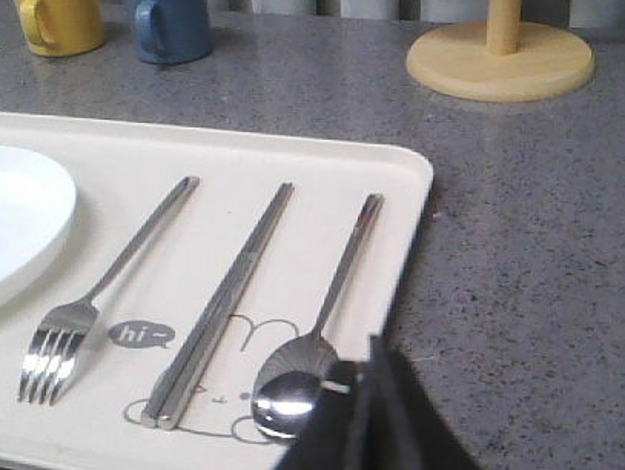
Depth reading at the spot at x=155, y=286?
About 0.392 meters.
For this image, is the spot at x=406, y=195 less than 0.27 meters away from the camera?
No.
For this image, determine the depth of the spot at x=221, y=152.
About 0.502 meters.
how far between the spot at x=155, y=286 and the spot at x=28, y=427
About 0.096 meters.
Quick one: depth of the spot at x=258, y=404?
About 0.315 meters.
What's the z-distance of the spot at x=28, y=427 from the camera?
About 0.320 meters.
